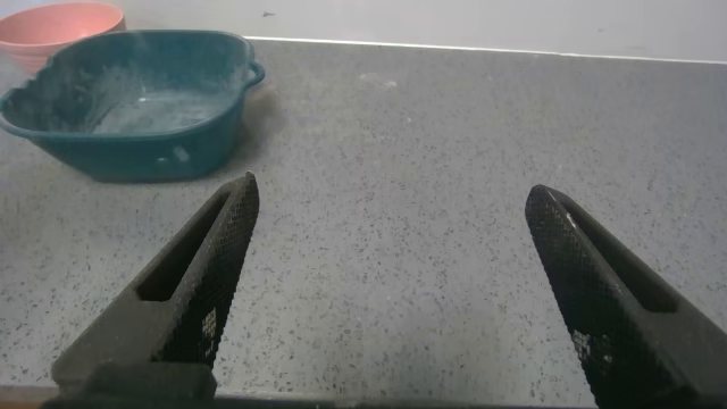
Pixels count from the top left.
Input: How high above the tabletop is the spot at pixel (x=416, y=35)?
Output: Approximately 20 millimeters
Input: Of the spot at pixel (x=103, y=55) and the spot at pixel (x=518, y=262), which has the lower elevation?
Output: The spot at pixel (x=518, y=262)
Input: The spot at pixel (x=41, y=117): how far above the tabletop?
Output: Approximately 56 millimeters
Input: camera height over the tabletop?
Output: Approximately 248 millimeters
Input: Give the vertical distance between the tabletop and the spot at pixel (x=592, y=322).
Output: Approximately 170 millimeters
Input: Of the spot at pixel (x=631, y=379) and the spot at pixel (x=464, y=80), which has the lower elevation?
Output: The spot at pixel (x=464, y=80)
